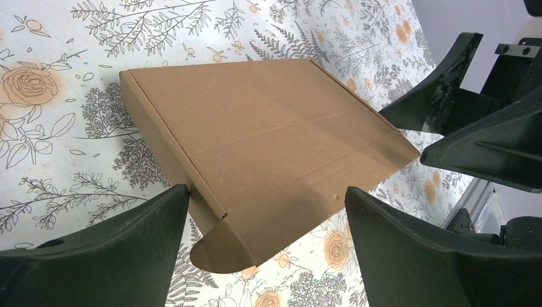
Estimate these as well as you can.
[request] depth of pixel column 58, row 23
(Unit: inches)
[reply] 7.7 inches
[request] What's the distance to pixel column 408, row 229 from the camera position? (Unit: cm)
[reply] 8.7 centimeters
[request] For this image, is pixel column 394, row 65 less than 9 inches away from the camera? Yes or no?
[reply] no
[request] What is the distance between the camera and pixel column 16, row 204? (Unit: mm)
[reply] 164 millimeters
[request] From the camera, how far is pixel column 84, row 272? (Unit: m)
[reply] 0.066 meters
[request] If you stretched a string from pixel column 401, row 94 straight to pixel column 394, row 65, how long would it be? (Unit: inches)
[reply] 2.1 inches
